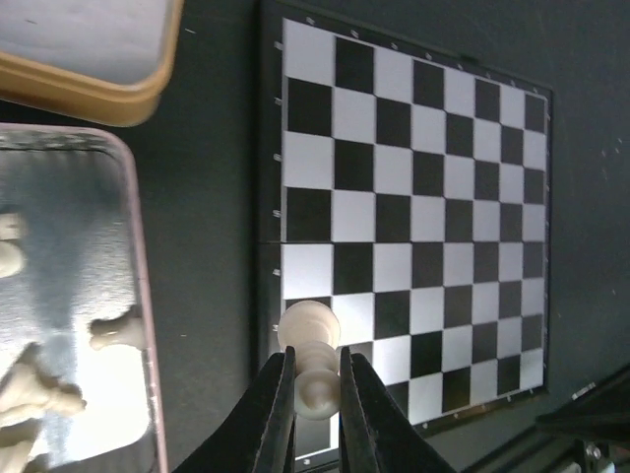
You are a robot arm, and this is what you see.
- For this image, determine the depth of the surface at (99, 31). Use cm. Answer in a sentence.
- The camera sees the surface at (99, 31) at a depth of 18.8 cm.
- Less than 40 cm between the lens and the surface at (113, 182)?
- yes
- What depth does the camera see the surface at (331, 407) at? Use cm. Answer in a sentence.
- The depth of the surface at (331, 407) is 8.8 cm.
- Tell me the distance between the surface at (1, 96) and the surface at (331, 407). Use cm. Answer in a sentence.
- The vector from the surface at (1, 96) to the surface at (331, 407) has a length of 19.0 cm.
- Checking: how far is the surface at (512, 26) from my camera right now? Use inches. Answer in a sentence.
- From where the picture was taken, the surface at (512, 26) is about 13.3 in away.
